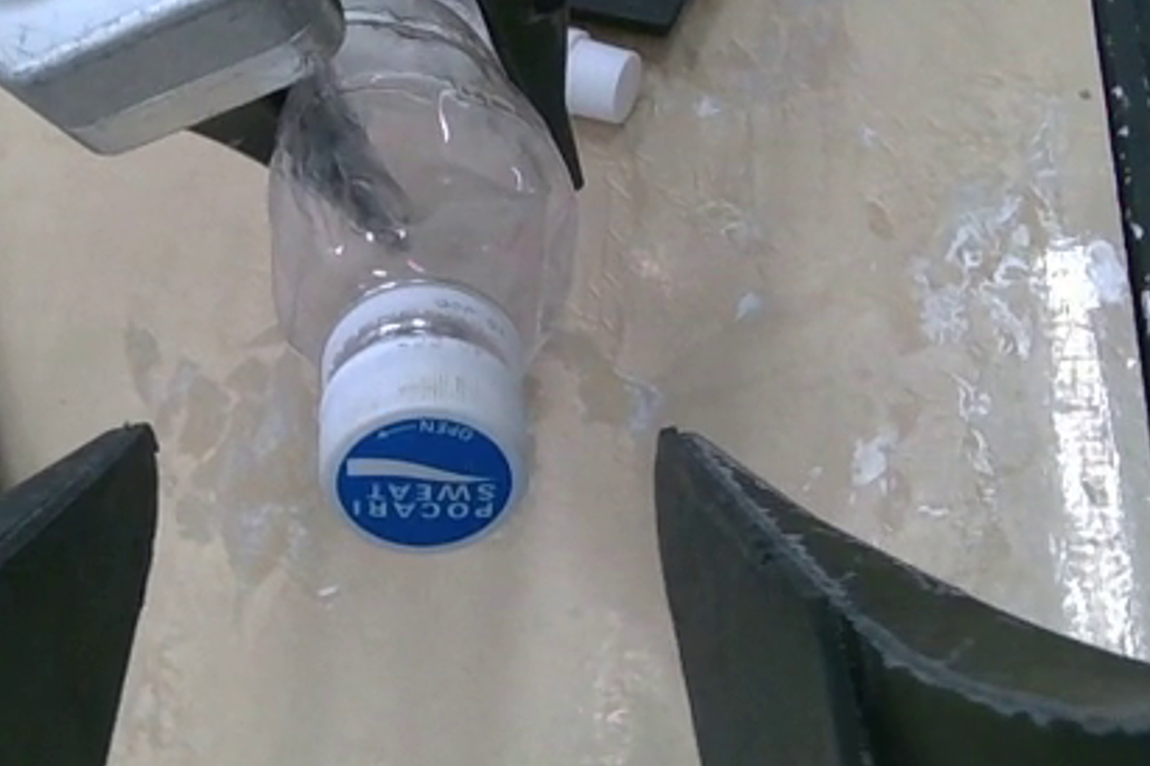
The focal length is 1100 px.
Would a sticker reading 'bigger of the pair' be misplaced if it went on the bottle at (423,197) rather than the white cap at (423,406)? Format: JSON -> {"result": "no"}
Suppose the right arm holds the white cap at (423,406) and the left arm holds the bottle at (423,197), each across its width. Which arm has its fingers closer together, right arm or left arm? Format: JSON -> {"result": "right arm"}
